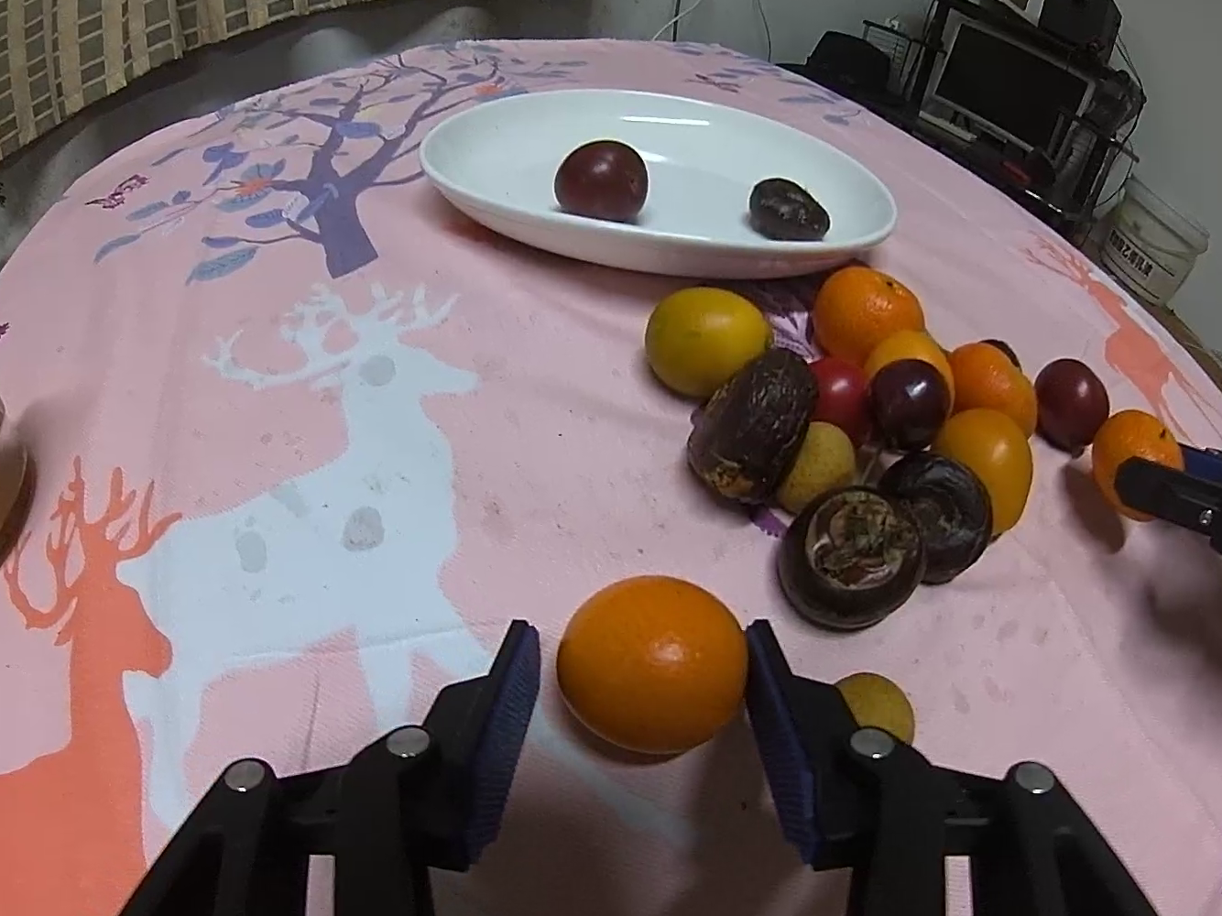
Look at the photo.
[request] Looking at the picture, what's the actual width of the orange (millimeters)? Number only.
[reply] 38
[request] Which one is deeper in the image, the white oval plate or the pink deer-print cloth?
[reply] white oval plate
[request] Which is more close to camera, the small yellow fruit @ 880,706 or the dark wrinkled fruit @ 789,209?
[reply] small yellow fruit
